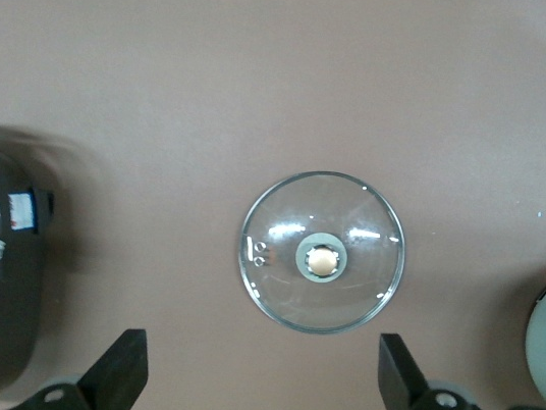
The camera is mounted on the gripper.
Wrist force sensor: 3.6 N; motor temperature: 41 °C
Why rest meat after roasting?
To help it keep its juices
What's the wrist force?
3.6 N
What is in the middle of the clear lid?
Knob
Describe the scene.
A round clear lid with a central knob lies on a plain beige surface, reflecting the lights above. A dark rounded object with a pale label is partly visible at the left edge, and a pale green object is cut off at the right. Two black gripper fingers reach in from the bottom.
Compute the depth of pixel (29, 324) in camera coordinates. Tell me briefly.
55 cm from the camera.
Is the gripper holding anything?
No, the gripper's fingers are empty.
